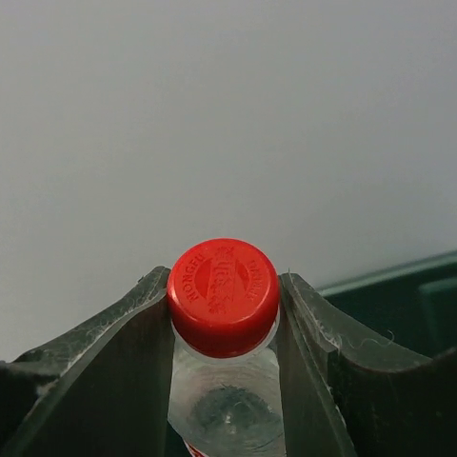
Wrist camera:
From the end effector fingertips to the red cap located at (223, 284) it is 3.7 cm.
